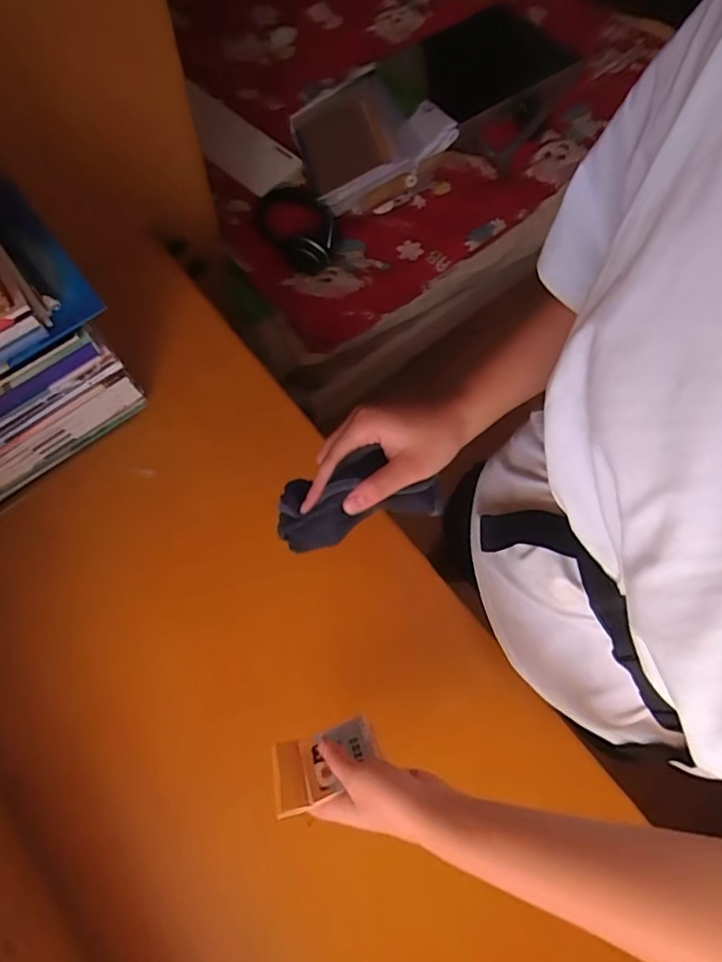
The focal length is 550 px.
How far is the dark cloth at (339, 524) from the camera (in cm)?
41.7
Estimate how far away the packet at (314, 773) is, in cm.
47.0
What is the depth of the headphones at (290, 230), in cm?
108.5
